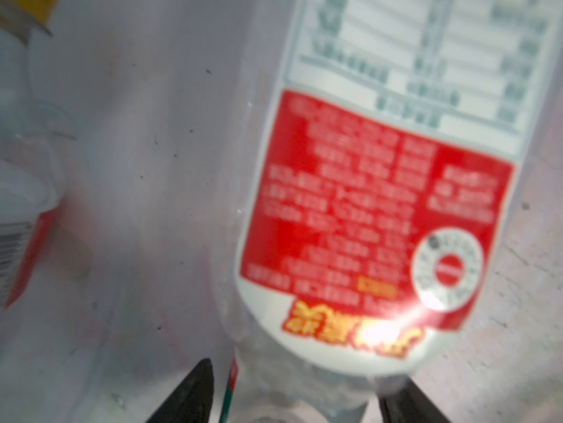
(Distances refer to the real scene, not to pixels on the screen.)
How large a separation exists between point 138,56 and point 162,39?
11 millimetres

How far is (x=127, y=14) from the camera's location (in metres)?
0.092

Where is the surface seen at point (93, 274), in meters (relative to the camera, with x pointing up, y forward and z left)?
(-0.024, 0.099, 0.075)

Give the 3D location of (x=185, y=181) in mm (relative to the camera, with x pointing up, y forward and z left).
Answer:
(10, 96, 37)

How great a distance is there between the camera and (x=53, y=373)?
4.00 inches

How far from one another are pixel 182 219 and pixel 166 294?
30mm

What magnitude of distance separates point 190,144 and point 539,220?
0.147 m

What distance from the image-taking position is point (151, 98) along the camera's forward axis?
0.307 feet

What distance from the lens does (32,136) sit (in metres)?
0.095

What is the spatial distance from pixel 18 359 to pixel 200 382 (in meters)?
0.085

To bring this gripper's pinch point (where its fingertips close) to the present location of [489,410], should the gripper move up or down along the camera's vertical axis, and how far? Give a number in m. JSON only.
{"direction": "down", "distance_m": 0.031}

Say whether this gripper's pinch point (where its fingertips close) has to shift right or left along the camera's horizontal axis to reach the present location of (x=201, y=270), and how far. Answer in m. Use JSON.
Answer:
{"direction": "left", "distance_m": 0.038}

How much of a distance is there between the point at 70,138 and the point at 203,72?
0.055 m

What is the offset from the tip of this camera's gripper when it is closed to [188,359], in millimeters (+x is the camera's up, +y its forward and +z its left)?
(-3, 9, 45)

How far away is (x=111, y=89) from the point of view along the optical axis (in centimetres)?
9.4

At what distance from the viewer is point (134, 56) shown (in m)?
0.093

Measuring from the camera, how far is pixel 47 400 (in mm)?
102

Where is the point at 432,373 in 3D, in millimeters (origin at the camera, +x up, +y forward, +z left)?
(-69, 99, -69)

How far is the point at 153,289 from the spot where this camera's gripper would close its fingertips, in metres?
0.064

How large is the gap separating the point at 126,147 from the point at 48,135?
0.028 metres

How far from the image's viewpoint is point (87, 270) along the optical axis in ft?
0.323

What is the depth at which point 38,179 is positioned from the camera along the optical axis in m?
0.096
